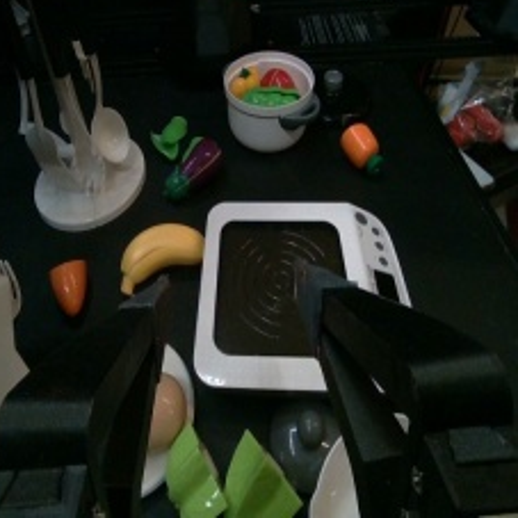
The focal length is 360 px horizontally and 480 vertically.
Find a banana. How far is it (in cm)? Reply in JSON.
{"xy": [151, 254], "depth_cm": 34.6}
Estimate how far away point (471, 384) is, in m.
0.07
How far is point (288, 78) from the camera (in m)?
0.47
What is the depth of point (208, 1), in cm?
53.2
